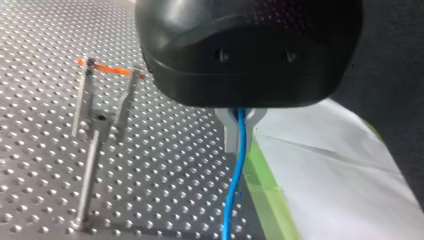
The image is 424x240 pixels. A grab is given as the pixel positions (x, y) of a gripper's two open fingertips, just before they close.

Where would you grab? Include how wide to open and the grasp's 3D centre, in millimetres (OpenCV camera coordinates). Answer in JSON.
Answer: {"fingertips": [[45, 103], [154, 108]], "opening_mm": 69, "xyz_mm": [-72, -15, 200]}

